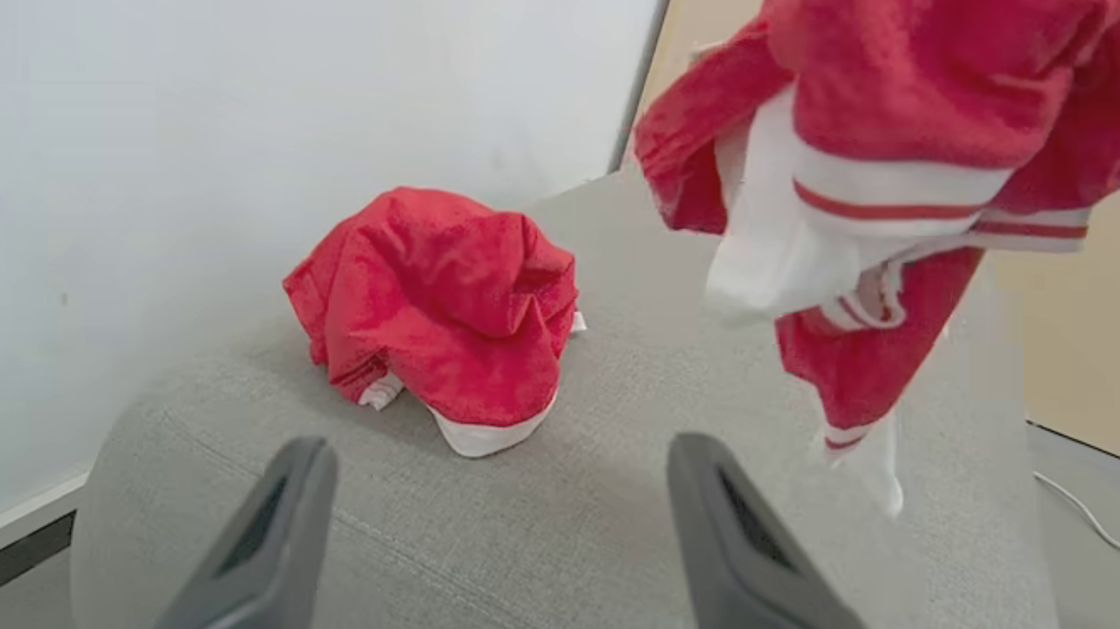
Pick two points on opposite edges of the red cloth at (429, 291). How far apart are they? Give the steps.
Actual size ≈ 11.3 cm
Edge pixels: (410, 390), (449, 194)
Apparent size = sqrt((449 - 410)^2 + (390 - 194)^2) = 200 px
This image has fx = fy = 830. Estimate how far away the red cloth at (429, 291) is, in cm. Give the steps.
Distance = focal length * actual size / apparent size = 830 * 11.3 / 200 = 46.9 cm
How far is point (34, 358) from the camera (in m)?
0.663
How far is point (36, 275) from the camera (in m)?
0.633
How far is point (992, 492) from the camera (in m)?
0.519
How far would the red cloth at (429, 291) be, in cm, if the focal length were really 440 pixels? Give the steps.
Distance = focal length * actual size / apparent size = 440 * 11.3 / 200 = 24.9 cm
